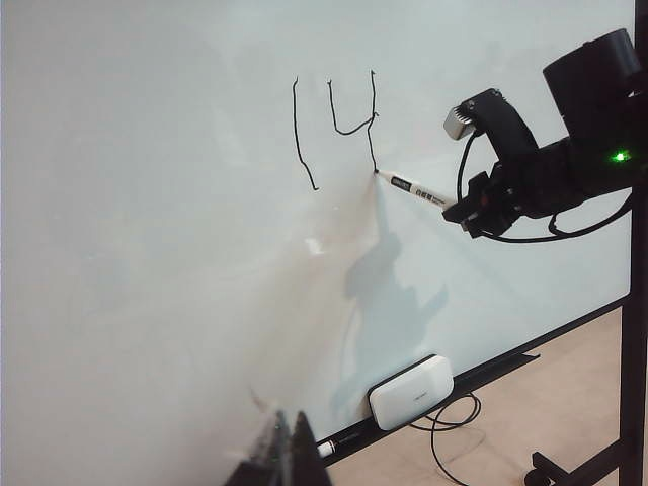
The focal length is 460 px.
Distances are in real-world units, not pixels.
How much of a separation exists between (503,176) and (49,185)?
41.3 centimetres

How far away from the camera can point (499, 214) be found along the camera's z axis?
1.352 feet

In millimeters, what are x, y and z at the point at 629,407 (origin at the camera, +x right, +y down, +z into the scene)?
(607, 335, 943)

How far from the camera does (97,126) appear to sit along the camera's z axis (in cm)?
43.2

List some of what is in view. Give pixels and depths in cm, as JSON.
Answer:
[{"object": "whiteboard", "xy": [153, 203], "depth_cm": 46.7}, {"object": "marker pen", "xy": [410, 188], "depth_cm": 55.3}]

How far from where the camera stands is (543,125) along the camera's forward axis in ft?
2.21

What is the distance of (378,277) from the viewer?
60.2 cm

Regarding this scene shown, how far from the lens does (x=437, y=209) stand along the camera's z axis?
0.62 m

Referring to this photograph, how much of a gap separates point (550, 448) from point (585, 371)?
1.443ft

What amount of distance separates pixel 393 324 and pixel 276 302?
175 millimetres

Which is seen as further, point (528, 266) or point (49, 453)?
point (528, 266)

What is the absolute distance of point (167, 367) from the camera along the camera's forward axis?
0.51 m

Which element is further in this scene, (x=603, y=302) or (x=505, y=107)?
(x=603, y=302)

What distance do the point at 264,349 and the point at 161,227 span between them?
7.45 inches

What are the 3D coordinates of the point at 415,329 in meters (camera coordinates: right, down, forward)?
(0.117, 0.120, 0.647)

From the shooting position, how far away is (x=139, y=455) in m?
0.51

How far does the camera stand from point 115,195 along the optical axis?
451 millimetres
